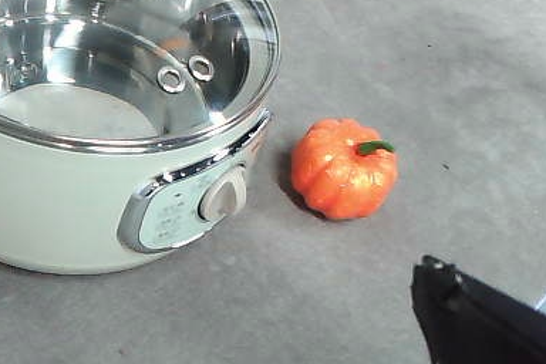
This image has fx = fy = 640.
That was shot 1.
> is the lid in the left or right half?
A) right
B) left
B
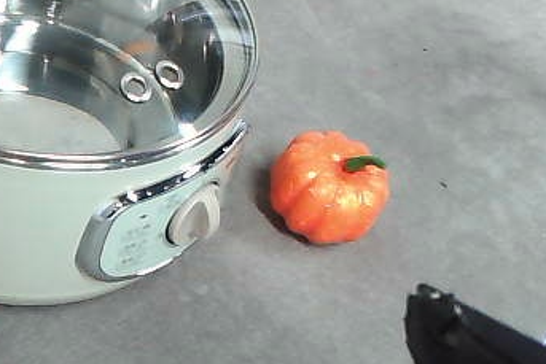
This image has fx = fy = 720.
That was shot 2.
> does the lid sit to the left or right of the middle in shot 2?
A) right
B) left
B
